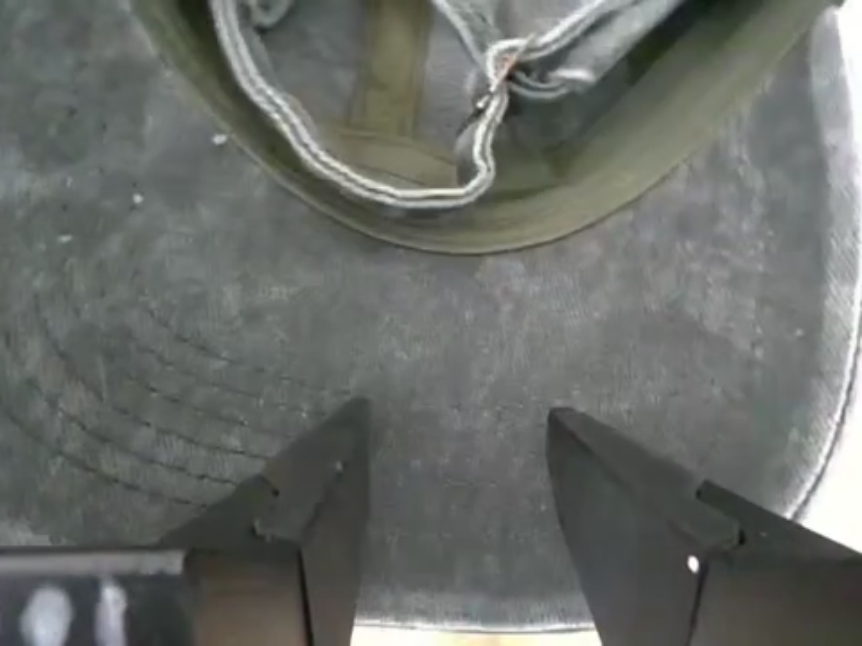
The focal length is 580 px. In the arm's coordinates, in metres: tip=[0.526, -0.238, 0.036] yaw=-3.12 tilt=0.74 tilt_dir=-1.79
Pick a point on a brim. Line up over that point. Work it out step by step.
Brim: at (451, 388)
Where the gripper would land: (460, 433)
Error right in the picture ≈ -0.002 m
Error up in the picture ≈ 0.009 m
Picture right, in the arm's axes = (cos(yaw), sin(yaw)) = (cos(-3.12), sin(-3.12)) = (-1.000, -0.022)
Picture up, in the arm's axes = (-sin(yaw), cos(yaw)) = (0.022, -1.000)
Move = error right · picture right + error up · picture up = -0.002 · (-1.000, -0.022) + 0.009 · (0.022, -1.000) = (0.002, -0.009) m
New position = tip + move = (0.526, -0.238) + (0.002, -0.009) = (0.528, -0.247) m
Distance to move = √(0.002² + (-0.009)²) = 0.009 m
Lined up before the move (within 0.02 m)? 0.009 < 0.02, so yes
